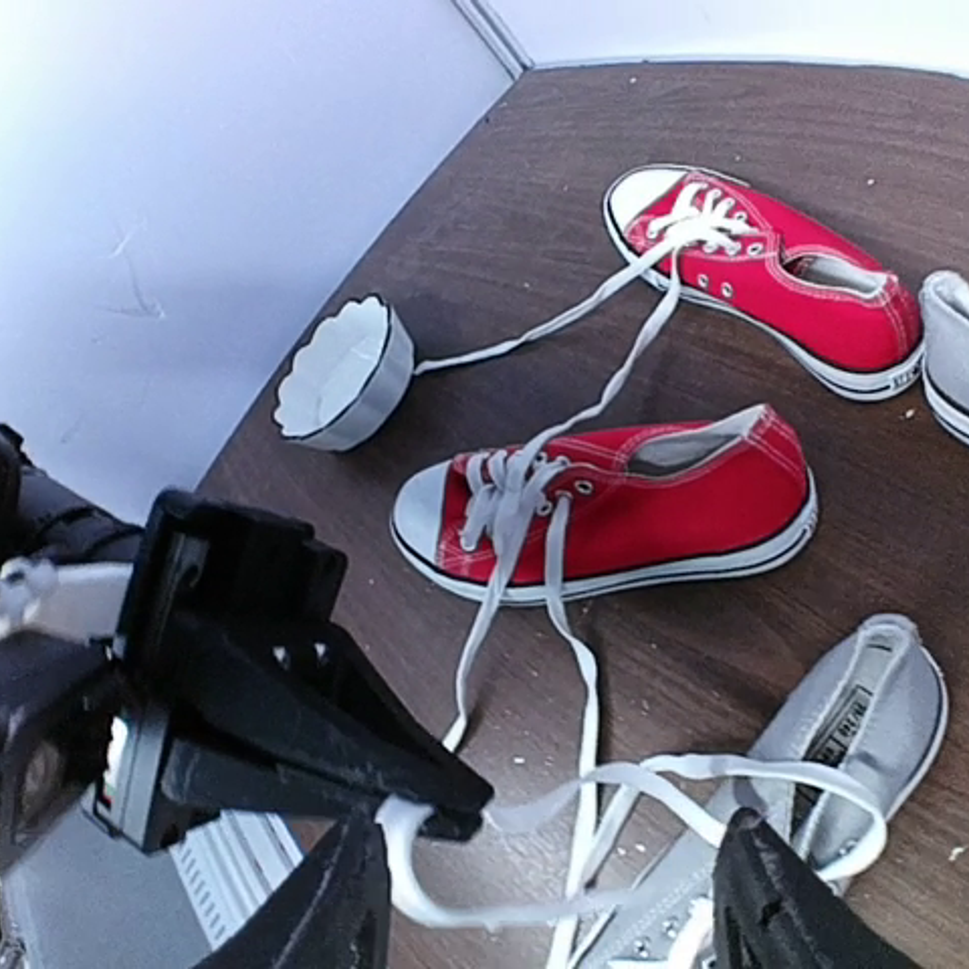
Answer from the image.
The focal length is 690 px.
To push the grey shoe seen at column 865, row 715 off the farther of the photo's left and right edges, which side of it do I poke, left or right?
right
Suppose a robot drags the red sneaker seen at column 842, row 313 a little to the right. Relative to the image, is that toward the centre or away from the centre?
away from the centre
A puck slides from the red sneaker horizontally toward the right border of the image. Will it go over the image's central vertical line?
no
